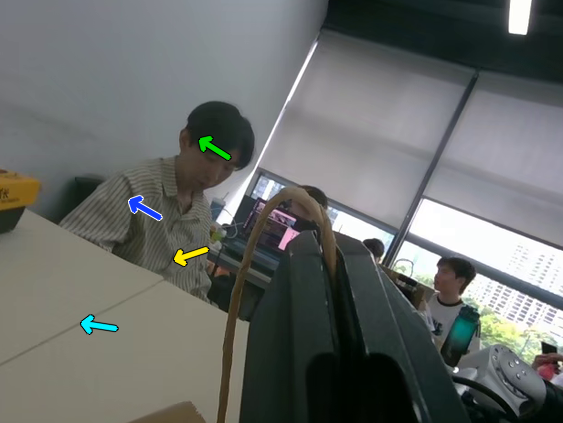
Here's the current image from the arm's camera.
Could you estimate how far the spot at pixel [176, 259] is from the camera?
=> around 104 cm
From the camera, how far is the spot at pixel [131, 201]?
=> around 91 cm
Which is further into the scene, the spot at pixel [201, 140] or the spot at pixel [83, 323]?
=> the spot at pixel [201, 140]
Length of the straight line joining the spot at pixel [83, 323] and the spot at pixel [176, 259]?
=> around 58 cm
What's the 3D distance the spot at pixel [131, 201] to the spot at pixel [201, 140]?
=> around 24 cm
